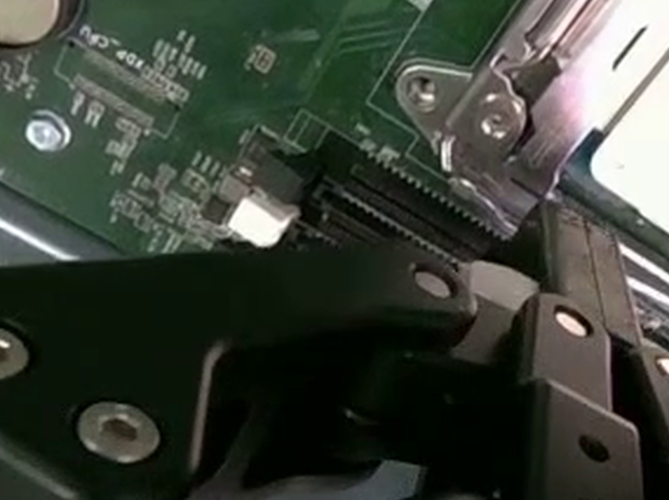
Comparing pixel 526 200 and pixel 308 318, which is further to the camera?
pixel 526 200

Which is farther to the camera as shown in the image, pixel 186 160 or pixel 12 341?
pixel 186 160

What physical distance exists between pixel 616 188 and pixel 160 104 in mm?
82

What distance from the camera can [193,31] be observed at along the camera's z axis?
166 mm

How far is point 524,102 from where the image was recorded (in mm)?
153

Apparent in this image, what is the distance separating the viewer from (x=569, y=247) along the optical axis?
14.3 cm

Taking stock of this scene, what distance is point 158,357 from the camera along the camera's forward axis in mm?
87

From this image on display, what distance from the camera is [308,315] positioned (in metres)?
0.10

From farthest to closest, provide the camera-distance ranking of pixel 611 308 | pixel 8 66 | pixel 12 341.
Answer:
pixel 8 66, pixel 611 308, pixel 12 341

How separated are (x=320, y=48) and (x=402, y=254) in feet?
0.19

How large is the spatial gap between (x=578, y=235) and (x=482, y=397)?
4.8 cm

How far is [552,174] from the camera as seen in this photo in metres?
0.16

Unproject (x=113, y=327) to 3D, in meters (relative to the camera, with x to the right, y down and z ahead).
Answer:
(-0.020, 0.007, 0.089)

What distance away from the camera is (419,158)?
16.9 centimetres

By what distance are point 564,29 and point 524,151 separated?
2.2 centimetres

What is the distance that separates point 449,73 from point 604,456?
84mm

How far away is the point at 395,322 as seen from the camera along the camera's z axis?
0.11m

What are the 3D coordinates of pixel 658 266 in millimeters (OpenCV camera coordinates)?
(59, 3, 164)

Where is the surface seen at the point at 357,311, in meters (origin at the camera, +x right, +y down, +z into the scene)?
(0.003, 0.007, 0.104)

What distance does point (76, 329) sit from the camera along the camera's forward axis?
8.7 centimetres

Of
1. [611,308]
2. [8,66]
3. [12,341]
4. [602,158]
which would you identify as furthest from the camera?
[8,66]

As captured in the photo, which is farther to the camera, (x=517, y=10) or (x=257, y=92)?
(x=257, y=92)

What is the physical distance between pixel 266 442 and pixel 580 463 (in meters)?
0.04
